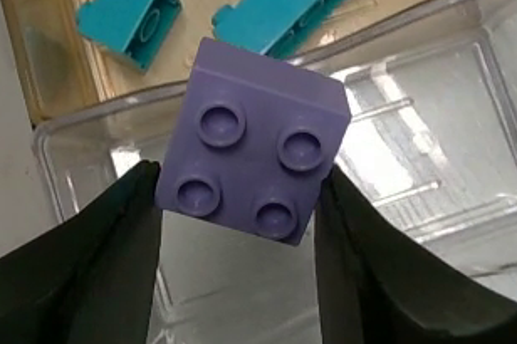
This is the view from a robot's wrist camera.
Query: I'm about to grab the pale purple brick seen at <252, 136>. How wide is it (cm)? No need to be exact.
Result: 3cm or so.
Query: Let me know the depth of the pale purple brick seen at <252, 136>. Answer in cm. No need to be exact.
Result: I'd say 13cm.
